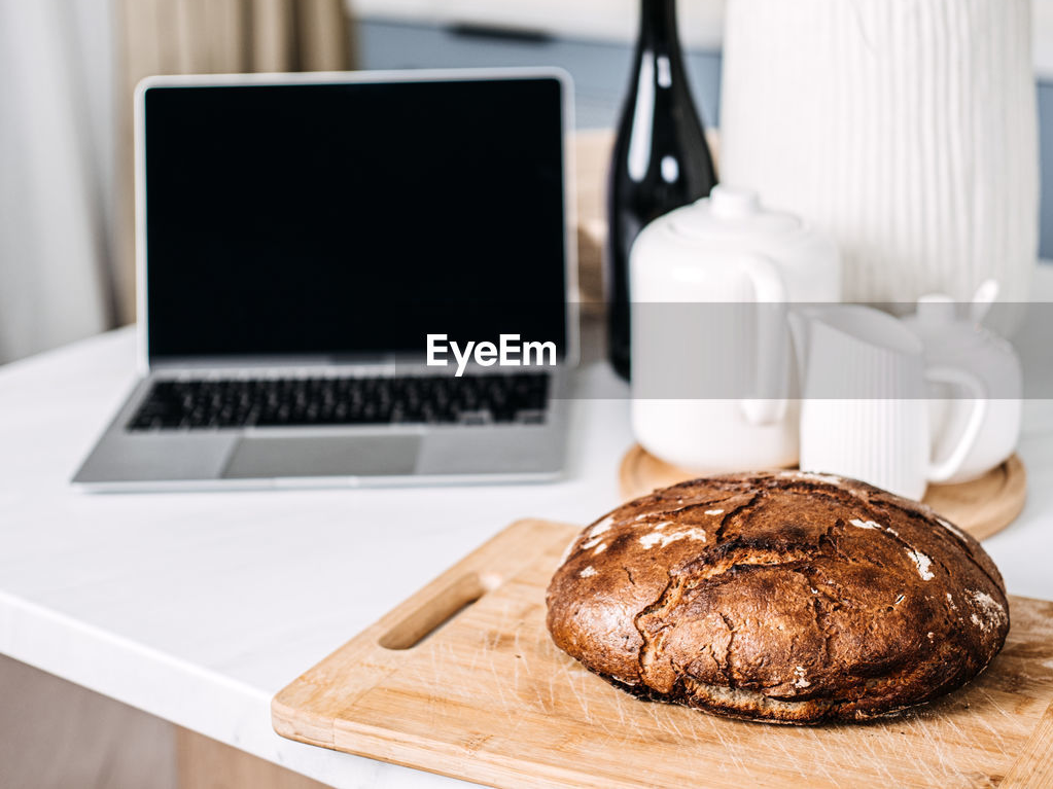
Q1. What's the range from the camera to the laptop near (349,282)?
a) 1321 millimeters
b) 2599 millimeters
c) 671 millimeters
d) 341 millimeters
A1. a

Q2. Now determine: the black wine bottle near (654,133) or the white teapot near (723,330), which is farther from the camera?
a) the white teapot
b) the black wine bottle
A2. b

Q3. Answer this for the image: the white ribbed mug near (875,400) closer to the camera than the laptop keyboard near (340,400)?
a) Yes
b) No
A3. a

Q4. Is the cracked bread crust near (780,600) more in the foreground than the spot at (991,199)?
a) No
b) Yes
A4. b

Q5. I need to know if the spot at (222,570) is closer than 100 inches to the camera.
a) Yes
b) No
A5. a

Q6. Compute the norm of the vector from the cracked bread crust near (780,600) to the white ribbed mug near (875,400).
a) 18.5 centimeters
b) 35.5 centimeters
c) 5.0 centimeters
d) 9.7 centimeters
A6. a

